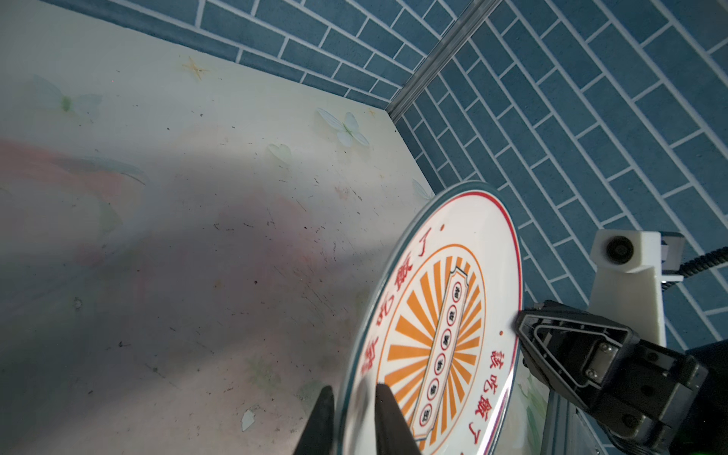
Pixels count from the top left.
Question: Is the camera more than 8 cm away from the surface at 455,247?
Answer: yes

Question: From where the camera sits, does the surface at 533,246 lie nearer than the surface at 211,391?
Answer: no

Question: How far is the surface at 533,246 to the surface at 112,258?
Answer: The distance from the surface at 533,246 to the surface at 112,258 is 69.5 cm.

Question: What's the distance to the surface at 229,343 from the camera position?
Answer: In this image, the depth of the surface at 229,343 is roughly 21.2 cm.

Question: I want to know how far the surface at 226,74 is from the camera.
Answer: The range from the camera to the surface at 226,74 is 35.0 cm.

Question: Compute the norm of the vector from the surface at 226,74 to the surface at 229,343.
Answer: The 3D distance between the surface at 226,74 and the surface at 229,343 comes to 33.5 cm.

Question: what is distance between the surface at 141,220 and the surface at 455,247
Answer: The Euclidean distance from the surface at 141,220 to the surface at 455,247 measures 24.4 cm.

